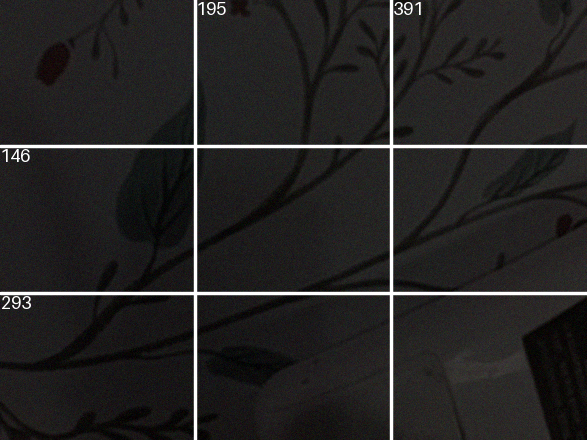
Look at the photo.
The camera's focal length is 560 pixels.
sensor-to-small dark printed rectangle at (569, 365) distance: 10cm
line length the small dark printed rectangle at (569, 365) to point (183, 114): 9cm
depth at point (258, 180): 10cm
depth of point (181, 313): 10cm
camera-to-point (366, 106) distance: 10cm
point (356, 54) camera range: 10cm
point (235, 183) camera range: 10cm
